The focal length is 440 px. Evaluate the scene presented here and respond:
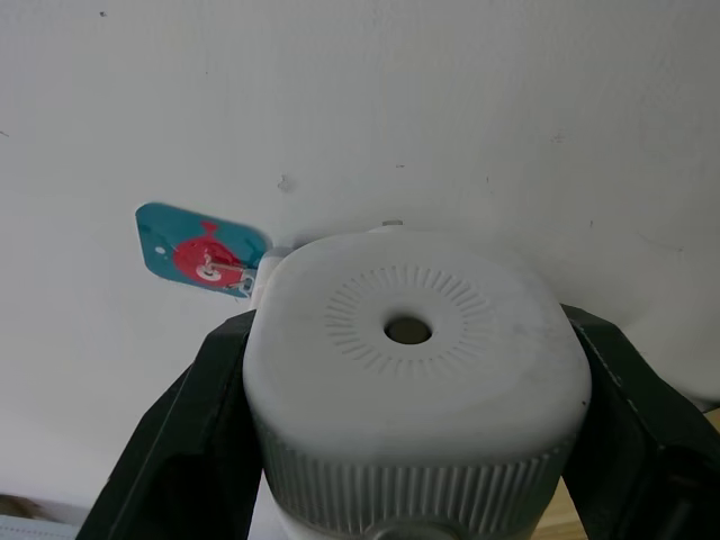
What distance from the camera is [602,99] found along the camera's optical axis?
0.178 m

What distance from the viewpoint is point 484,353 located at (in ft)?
0.222

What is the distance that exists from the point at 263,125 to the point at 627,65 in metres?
0.153

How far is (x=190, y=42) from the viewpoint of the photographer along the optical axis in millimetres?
182

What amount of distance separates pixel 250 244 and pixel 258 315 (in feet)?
0.574

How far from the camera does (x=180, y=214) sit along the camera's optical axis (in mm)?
233

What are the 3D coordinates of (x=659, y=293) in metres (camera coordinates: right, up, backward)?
(0.179, -0.012, -0.262)

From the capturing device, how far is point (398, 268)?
0.083 metres

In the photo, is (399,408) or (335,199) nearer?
(399,408)

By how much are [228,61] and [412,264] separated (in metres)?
0.150

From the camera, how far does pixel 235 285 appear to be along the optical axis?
0.265 m

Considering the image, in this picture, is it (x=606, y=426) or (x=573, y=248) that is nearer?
(x=606, y=426)

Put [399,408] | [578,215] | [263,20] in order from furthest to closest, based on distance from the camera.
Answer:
1. [578,215]
2. [263,20]
3. [399,408]

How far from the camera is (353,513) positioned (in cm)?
6.4

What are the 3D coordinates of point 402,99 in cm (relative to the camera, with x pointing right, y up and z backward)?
(1.8, 7.5, -19.0)

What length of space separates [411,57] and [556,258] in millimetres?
142

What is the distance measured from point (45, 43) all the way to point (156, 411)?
0.206 m

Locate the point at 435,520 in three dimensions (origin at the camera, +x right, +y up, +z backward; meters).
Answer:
(0.011, -0.036, -0.063)

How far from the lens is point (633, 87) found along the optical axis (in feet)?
0.564

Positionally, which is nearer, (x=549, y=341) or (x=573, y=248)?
(x=549, y=341)

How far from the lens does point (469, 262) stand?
0.084m

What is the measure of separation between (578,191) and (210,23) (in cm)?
18.2

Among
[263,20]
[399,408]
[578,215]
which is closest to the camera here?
[399,408]
